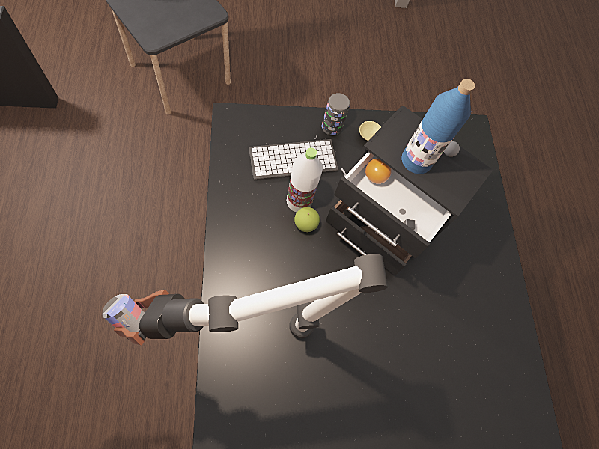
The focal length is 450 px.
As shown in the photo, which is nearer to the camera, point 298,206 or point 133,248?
point 298,206

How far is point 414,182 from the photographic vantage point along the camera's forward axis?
1208mm

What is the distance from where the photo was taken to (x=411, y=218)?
1.284 m

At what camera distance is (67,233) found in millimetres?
2093

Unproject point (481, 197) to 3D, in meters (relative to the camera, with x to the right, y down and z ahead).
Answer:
(0.656, -0.098, 1.611)

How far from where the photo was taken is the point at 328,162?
5.180 ft

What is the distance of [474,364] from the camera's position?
1376 mm

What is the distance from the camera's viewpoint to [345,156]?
1.616 metres

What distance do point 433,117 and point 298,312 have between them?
602 mm

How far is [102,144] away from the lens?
2291 mm

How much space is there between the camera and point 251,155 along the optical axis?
1.559m

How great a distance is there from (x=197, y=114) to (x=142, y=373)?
4.410 ft

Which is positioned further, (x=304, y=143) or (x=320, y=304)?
(x=304, y=143)

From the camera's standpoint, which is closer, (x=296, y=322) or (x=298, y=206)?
(x=296, y=322)

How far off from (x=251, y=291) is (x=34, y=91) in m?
1.668

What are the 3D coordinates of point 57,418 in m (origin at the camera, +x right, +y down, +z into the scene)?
(-0.972, 0.779, 1.795)

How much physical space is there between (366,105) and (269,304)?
1957 millimetres
